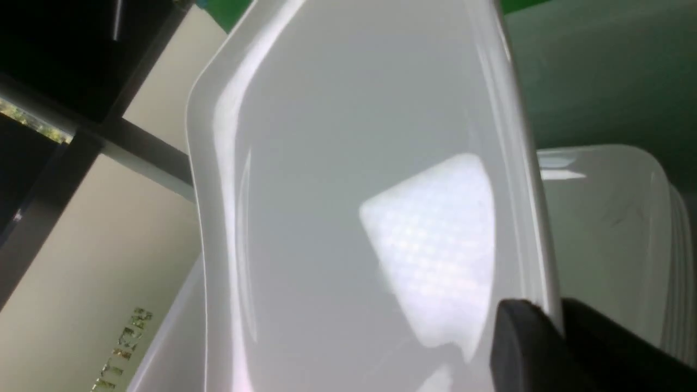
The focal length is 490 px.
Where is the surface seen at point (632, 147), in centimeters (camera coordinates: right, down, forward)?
(14.0, -3.0, 25.5)

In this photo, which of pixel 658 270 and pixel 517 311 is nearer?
pixel 517 311

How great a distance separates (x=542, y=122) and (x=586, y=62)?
0.210 feet

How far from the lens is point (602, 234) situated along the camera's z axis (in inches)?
10.19

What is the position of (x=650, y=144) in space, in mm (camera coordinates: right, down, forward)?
(174, -36, 296)

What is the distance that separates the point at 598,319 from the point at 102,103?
575 mm

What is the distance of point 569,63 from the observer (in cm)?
27.4

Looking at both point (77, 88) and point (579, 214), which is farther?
point (77, 88)

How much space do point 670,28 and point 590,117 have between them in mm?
82

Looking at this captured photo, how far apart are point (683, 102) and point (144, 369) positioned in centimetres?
40.5

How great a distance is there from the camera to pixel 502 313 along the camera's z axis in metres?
0.103

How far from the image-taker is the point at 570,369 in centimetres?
8.4

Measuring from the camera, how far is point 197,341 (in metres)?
0.412

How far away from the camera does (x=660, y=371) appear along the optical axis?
8.0 cm

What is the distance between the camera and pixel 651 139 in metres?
0.293

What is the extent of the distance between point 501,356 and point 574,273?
0.188m

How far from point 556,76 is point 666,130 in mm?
69

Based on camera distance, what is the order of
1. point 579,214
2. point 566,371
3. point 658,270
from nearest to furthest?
point 566,371 → point 658,270 → point 579,214

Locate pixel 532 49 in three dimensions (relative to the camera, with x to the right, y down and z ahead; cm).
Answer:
(9.9, -8.8, 28.1)

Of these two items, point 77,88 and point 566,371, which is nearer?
point 566,371

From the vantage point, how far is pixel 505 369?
93mm

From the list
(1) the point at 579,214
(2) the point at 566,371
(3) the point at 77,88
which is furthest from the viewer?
(3) the point at 77,88

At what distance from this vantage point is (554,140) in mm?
336
